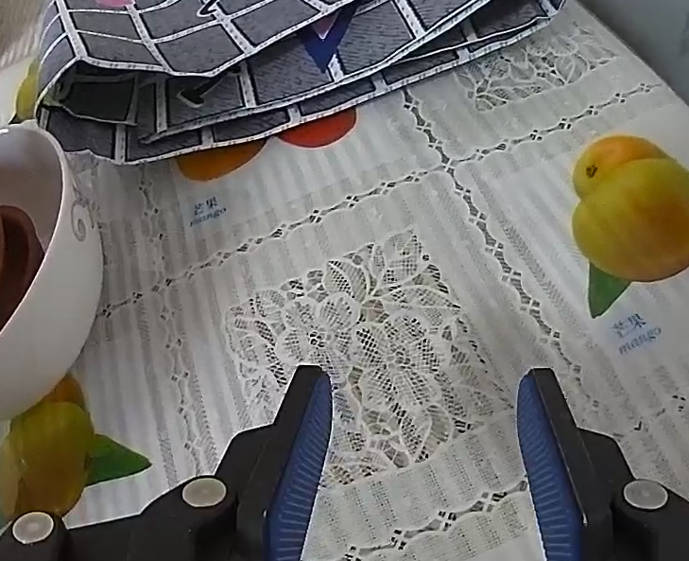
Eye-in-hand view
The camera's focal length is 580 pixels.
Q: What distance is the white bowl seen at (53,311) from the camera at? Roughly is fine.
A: 7 inches
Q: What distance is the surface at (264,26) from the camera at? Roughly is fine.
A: 10 inches
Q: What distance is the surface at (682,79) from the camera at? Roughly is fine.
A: 14 inches
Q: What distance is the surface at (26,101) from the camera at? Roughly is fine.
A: 13 inches
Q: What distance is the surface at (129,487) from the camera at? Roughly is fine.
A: 7 inches
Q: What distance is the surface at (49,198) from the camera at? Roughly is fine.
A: 8 inches
